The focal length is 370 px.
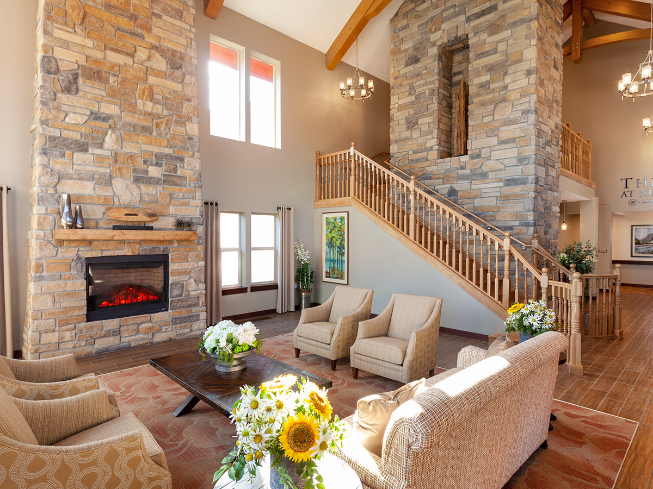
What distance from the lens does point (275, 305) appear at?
7869 mm

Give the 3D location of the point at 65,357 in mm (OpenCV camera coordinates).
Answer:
(-2024, 875, 2882)

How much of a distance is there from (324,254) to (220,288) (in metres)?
2.44

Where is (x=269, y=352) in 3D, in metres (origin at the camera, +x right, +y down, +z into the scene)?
(-0.80, 1.52, 5.17)

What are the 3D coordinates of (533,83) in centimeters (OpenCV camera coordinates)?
(368, -287, 652)

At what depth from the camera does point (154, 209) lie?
18.5 feet

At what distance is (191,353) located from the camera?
145 inches

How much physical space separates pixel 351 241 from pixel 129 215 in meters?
4.04

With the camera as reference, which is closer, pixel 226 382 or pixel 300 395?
pixel 300 395

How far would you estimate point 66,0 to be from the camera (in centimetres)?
479

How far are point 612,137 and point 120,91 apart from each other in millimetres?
12573

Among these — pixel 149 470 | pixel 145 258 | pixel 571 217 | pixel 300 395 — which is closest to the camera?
pixel 300 395

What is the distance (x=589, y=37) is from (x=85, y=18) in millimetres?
13217

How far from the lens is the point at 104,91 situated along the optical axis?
16.8 ft

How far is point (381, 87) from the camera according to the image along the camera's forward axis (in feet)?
33.8

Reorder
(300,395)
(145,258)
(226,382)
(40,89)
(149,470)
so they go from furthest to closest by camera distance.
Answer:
1. (145,258)
2. (40,89)
3. (226,382)
4. (149,470)
5. (300,395)

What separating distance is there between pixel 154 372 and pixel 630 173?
1292cm

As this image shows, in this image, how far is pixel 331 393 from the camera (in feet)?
12.5

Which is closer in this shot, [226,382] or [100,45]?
[226,382]

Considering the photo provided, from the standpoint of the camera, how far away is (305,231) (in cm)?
828

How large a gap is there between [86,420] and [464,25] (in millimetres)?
8791

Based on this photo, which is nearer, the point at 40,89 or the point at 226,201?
the point at 40,89

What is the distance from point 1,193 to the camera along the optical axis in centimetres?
469
